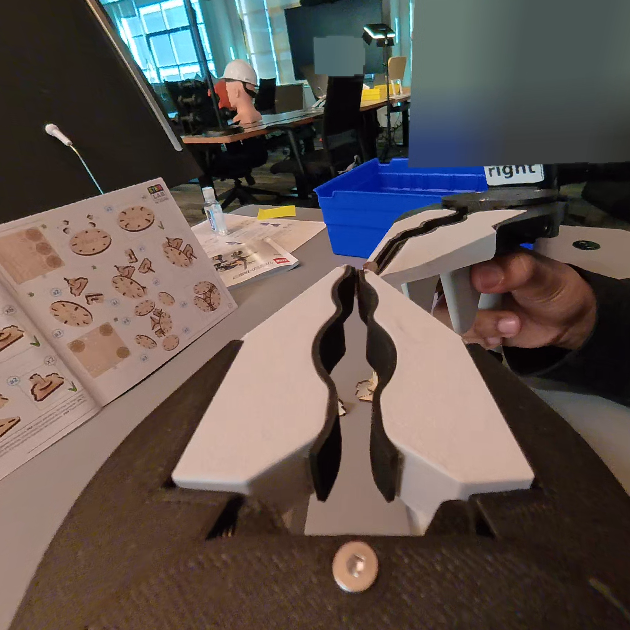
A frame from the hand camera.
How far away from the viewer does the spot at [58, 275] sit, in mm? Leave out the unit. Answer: 361
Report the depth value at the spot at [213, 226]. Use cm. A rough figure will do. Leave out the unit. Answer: 73
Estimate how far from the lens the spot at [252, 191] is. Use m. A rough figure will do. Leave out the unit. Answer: 3.17
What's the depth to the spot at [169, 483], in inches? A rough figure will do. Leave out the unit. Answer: 3
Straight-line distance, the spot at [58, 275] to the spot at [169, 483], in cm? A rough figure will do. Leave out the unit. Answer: 36
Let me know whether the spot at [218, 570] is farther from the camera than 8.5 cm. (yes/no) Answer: No.
